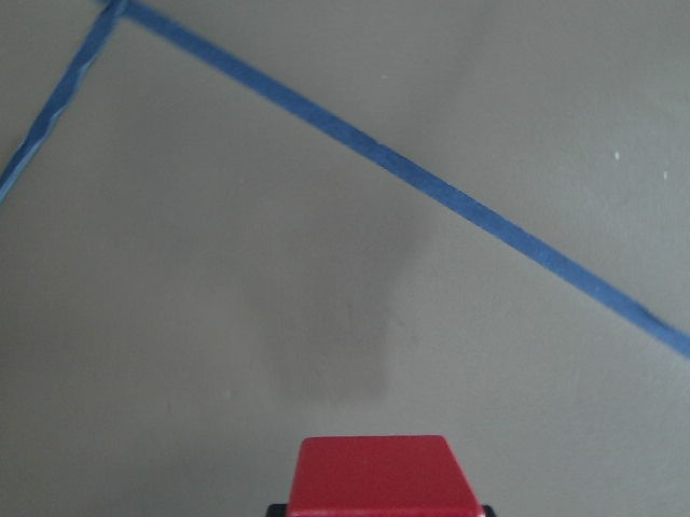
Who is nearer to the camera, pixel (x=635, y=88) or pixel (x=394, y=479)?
Of pixel (x=635, y=88) and pixel (x=394, y=479), the camera is closer to pixel (x=394, y=479).
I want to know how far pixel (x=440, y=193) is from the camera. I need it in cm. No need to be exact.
Seen from the camera, pixel (x=440, y=193) lies at a depth of 24 centimeters.
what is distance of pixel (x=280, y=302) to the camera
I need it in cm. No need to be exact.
Looking through the camera, pixel (x=280, y=302) is about 24 centimeters away.
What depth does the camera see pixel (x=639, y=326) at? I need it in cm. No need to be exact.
The camera sees pixel (x=639, y=326) at a depth of 25 centimeters.
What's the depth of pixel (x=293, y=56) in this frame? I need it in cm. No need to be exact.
The distance between the lens and pixel (x=293, y=56) is 24 centimeters.
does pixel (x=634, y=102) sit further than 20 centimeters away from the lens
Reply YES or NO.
YES
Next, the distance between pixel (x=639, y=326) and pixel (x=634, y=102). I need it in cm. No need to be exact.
The real-world distance between pixel (x=639, y=326) and pixel (x=634, y=102) is approximately 11 centimeters.
